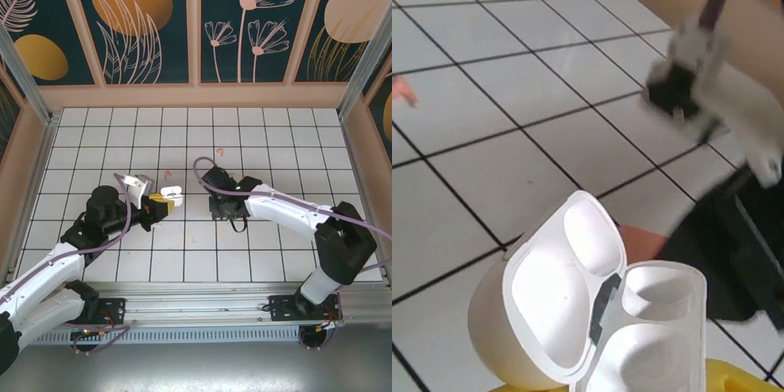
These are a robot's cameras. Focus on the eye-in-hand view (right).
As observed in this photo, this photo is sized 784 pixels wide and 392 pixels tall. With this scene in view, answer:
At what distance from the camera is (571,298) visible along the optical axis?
0.289ft

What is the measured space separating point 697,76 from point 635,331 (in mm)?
147

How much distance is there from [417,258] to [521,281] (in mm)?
268

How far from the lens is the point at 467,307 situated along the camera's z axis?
31.2 cm

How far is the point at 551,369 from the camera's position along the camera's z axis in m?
0.072

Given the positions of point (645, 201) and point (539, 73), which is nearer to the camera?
point (645, 201)

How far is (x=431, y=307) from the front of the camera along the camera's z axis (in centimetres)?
30.4

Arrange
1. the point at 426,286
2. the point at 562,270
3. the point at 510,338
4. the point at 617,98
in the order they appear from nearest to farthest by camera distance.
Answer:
1. the point at 510,338
2. the point at 562,270
3. the point at 426,286
4. the point at 617,98

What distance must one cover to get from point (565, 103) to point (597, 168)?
0.094 meters

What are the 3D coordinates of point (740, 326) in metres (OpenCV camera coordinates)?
(0.123, 0.105, 0.378)

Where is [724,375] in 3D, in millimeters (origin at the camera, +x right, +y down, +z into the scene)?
(23, 30, 78)

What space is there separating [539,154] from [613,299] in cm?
34.8

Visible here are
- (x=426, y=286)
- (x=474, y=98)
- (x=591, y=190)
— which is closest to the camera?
(x=426, y=286)

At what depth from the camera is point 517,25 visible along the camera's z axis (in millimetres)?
582

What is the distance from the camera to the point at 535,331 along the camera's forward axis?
7.5cm

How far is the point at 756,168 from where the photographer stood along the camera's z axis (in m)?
0.201

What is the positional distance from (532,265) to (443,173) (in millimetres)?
320

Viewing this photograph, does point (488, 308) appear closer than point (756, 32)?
Yes

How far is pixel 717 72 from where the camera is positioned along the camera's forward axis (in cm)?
20.5

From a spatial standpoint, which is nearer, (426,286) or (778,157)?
(778,157)

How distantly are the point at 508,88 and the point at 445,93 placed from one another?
66 millimetres

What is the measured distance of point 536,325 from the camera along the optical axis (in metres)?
0.077

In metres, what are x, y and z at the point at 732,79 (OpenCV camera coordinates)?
(0.064, -0.052, 0.213)
